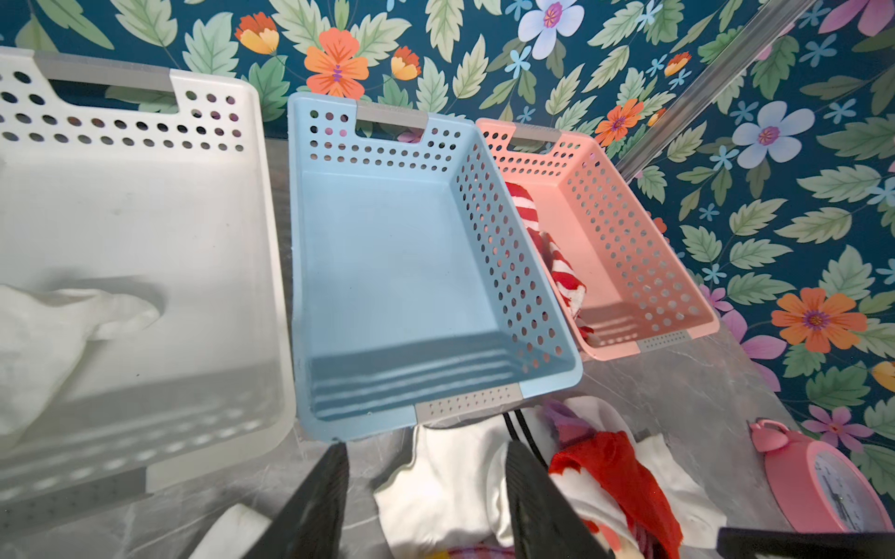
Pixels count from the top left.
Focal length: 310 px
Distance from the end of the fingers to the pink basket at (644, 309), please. 0.415m
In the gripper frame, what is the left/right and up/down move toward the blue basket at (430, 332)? left 0.002m, down 0.098m
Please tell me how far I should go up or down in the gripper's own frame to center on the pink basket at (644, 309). down 0.126m
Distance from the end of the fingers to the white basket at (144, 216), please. 0.326m
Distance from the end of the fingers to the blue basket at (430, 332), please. 0.219m
